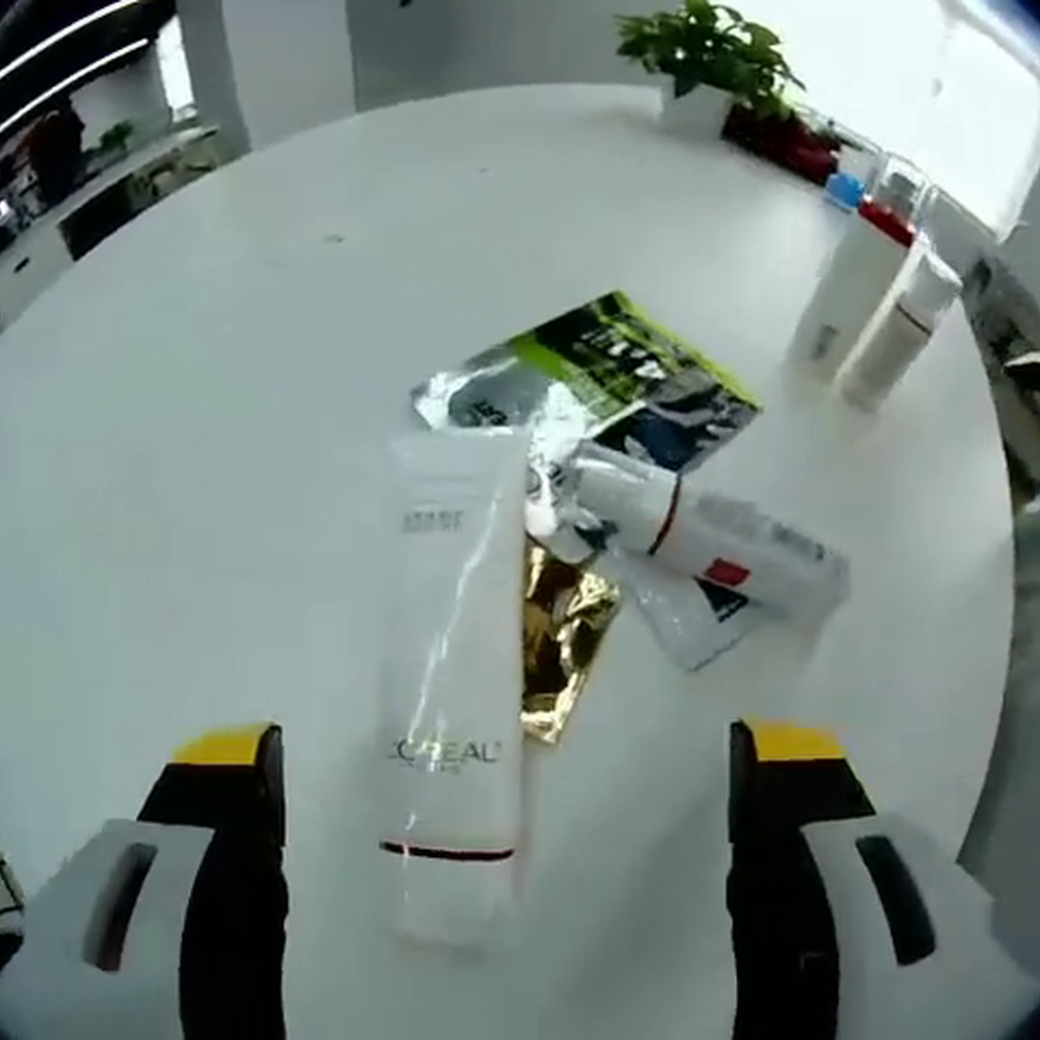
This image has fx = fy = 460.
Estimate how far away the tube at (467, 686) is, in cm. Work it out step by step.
True size ≈ 4.5 cm
Edges: (384, 684), (523, 688)
Size in pixels = √((523 - 384)² + (688 - 684)²) = 139 px
Distance = focal length × true size / size in pixels = 460 × 4.5 / 139 = 14.9 cm
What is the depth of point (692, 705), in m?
0.156
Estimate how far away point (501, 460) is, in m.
0.174
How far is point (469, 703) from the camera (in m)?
0.132
